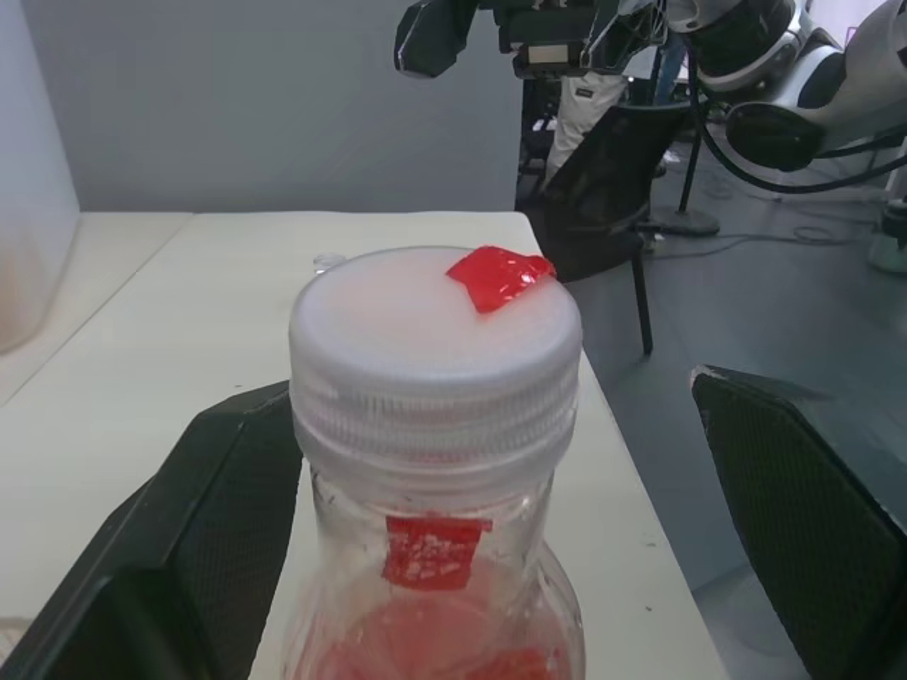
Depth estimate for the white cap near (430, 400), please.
About 2.3 inches from the camera.

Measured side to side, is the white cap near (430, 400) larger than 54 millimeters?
No.

